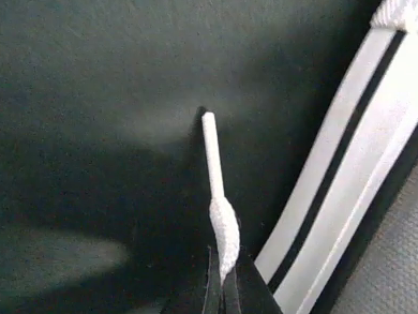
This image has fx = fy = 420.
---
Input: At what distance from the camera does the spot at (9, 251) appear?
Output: 8.3 cm from the camera.
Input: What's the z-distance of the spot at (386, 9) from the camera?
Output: 9.4 cm, roughly.
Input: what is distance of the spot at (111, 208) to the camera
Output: 9.1 cm from the camera.
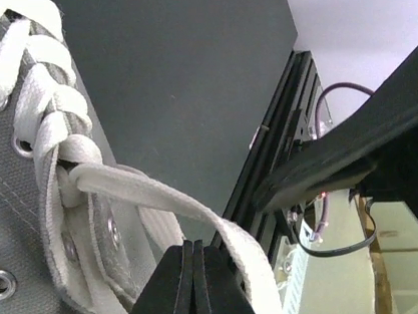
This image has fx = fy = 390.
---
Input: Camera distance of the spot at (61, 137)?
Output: The spot at (61, 137) sits about 9.8 cm away.
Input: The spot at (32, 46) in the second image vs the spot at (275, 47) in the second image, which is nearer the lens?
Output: The nearer one is the spot at (32, 46) in the second image.
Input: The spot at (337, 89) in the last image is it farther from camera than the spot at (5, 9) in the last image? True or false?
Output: true
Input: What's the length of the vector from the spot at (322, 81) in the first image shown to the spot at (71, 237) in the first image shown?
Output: The distance is about 7.0 cm.
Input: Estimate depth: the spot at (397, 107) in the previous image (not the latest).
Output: Around 8.9 cm.
